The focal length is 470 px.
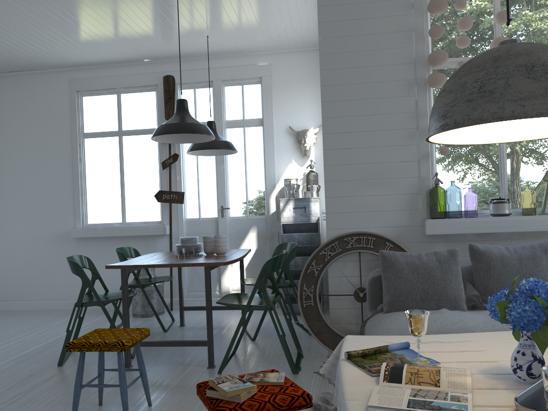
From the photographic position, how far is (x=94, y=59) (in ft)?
22.6

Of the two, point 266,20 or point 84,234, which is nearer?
point 266,20

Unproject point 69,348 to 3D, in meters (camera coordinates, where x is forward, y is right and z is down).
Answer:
(3.02, -1.30, 0.86)

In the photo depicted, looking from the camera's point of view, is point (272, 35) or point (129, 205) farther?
point (129, 205)

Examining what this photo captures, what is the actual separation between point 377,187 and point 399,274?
0.96 metres

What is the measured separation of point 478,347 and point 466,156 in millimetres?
2640

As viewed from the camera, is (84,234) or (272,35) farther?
(84,234)

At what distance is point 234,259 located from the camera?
4.40 metres

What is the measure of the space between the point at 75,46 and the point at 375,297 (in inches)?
204

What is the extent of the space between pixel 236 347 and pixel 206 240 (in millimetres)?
1139

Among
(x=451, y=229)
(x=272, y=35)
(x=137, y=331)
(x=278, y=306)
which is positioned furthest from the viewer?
(x=278, y=306)

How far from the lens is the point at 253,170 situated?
273 inches

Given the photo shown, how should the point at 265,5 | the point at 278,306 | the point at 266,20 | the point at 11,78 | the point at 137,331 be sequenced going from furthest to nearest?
the point at 11,78
the point at 278,306
the point at 266,20
the point at 265,5
the point at 137,331

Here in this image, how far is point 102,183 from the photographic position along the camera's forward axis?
723 cm

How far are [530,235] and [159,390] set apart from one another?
340 cm

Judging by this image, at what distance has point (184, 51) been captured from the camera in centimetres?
670

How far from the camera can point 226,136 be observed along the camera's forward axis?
6977 millimetres

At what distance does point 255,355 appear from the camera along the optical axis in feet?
14.7

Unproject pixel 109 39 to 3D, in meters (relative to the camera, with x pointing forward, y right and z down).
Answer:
(6.17, -2.14, -2.26)

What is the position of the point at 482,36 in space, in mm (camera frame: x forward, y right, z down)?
(4296, 1892, -1606)

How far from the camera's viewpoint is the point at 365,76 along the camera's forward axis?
436 centimetres

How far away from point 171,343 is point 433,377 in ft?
9.88

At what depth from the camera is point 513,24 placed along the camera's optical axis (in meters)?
4.26
